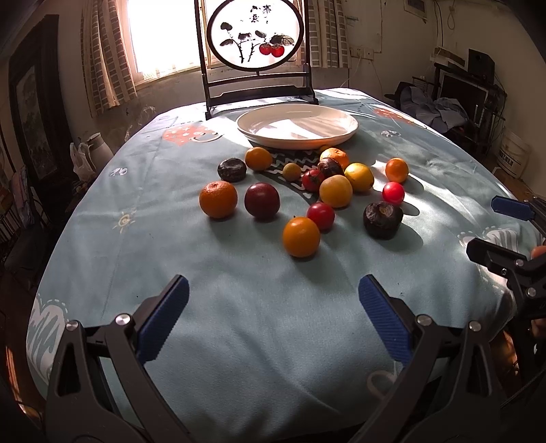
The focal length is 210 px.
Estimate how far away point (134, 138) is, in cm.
48.8
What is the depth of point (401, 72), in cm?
107.9
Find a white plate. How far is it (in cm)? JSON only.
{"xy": [283, 125], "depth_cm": 45.1}
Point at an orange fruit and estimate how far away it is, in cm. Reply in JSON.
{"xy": [218, 196], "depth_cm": 22.6}
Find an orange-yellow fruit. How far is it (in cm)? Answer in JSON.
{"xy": [336, 189], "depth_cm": 22.7}
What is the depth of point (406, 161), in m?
0.324
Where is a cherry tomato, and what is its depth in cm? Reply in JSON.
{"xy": [321, 213], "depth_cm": 21.0}
